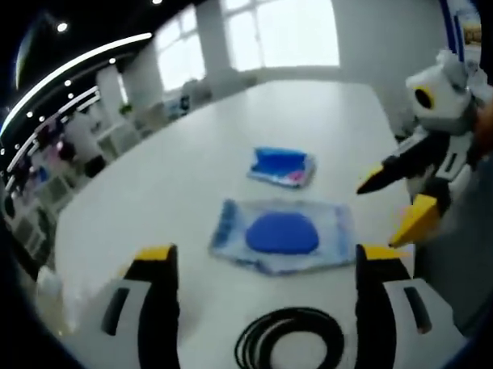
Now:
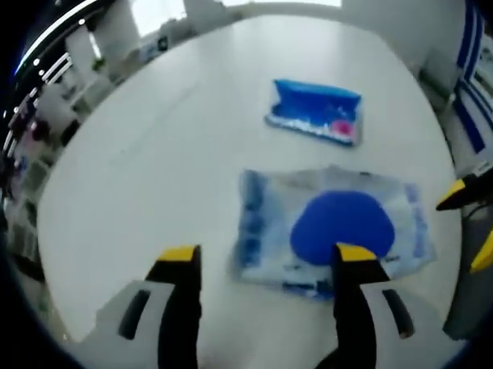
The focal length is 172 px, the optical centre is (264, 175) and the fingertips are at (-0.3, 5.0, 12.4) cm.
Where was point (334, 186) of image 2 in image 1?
[277, 209]
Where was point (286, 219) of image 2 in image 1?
[244, 225]
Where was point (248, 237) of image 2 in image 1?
[222, 231]
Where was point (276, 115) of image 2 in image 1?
[254, 172]
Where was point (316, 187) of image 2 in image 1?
[265, 209]
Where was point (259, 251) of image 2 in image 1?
[226, 240]
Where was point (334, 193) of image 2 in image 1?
[277, 213]
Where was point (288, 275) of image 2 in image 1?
[240, 255]
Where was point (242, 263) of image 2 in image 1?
[216, 245]
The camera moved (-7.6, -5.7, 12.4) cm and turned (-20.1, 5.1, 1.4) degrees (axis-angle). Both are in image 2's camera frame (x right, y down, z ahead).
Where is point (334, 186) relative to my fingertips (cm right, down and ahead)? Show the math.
Same point in image 1: (277, 209)
Lens distortion: small
Corrected for the turn = (277, 209) rotated by (20.1, -5.1, -1.4) degrees = (262, 148)
Disparity in x = 262 - 334 = -72 px
Pixels from centre = 262 - 264 = -2 px
Depth = (focal length * move right - pixels from centre * move ahead) / disparity = (172 * (-7.6) - (-2) * 12.4) / (-72) = (-1307.2 - (-24.8)) / (-72) = -1282.4 / (-72) = 17.8 cm
Right of the camera ≈ 7.8 cm
Down from the camera ≈ 1.2 cm
Offset = (right, down, depth) - fingertips = (7.8, 1.2, 17.8) - (-0.3, 5.0, 12.4) = (8.1, -3.8, 5.4) cm
Would the fingertips close on that exact spot? no
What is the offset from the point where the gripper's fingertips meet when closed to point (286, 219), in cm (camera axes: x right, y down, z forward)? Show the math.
Same point in image 1: (244, 225)
Lens distortion: small
Corrected for the turn = (244, 225) rotated by (20.1, -5.1, -1.4) degrees = (230, 164)
Disparity in x = 230 - 286 = -56 px
Pixels from centre = 230 - 264 = -34 px
Depth = (focal length * move right - pixels from centre * move ahead) / disparity = (172 * (-7.6) - (-34) * 12.4) / (-56) = (-1307.2 - (-421.6)) / (-56) = -885.6 / (-56) = 15.8 cm
Right of the camera = (x - centre x) * depth / focal length = (286 - 264) * 15.8 / 172 = 2.0 cm
Down from the camera = (y - centre y) * depth / focal length = (219 - 175) * 15.8 / 172 = 4.0 cm
Offset = (right, down, depth) - fingertips = (2.0, 4.0, 15.8) - (-0.3, 5.0, 12.4) = (2.3, -1.0, 3.4) cm
Would the fingertips close on that exact spot? no
